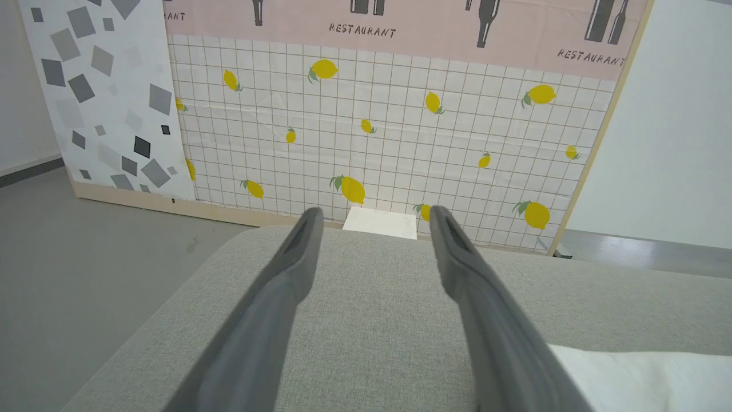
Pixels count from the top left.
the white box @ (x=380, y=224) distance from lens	34 in
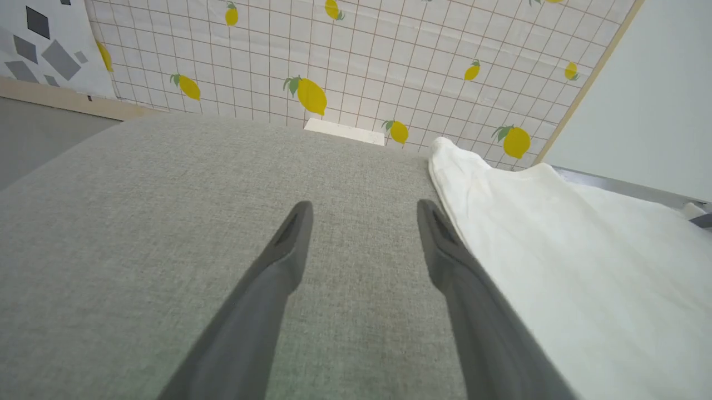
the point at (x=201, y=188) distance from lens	8 in
